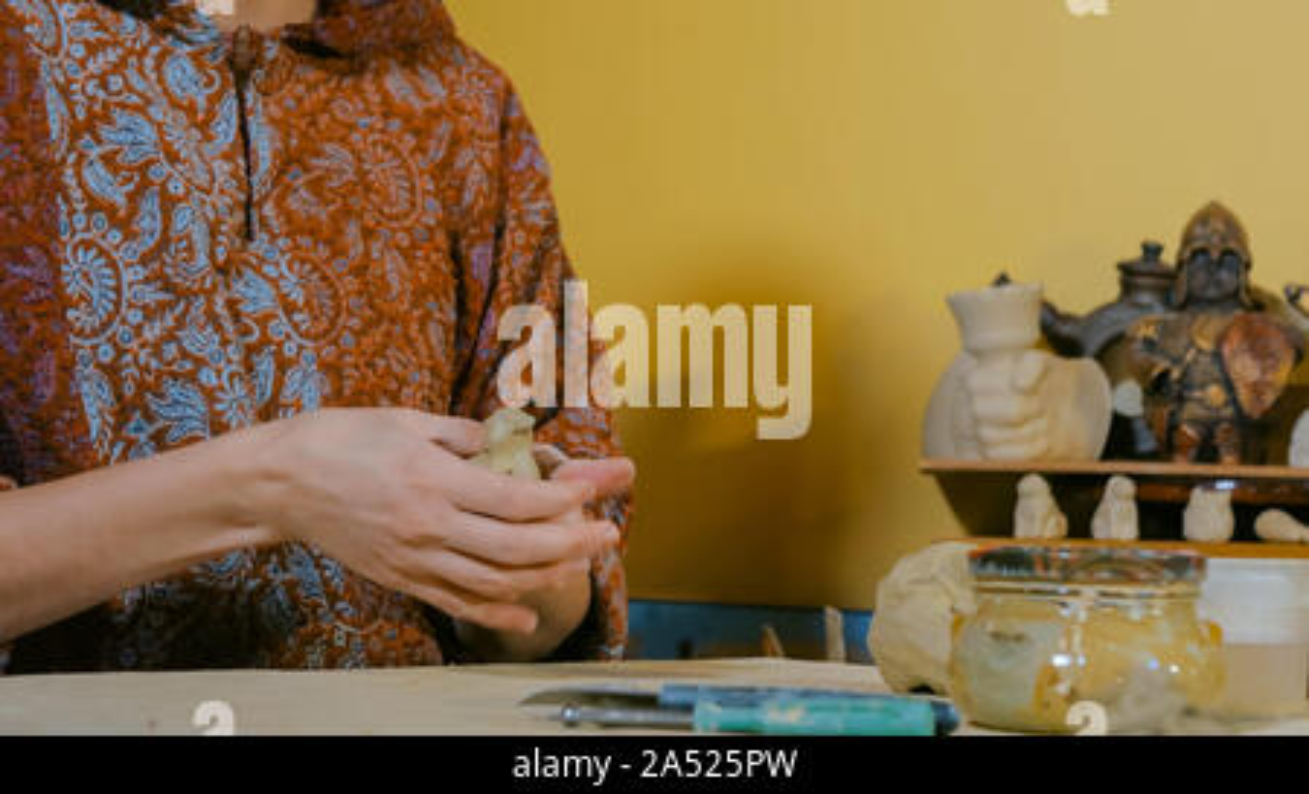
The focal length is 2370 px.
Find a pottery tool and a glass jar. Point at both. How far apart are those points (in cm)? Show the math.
Pottery tool: pixel (751, 708), depth ≈ 82.8 cm
Glass jar: pixel (1083, 638), depth ≈ 84.9 cm
Offset in the image plane ≈ 12.2 cm
Depth offset = 84.9 - 82.8 = 2.1 cm
Total distance = sqrt(offset in the image plane^2 + depth offset^2) = sqrt(12.2^2 + 2.1^2) = 12.4 cm
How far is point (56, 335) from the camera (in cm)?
117.0
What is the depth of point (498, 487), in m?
1.01
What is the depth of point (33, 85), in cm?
119.1
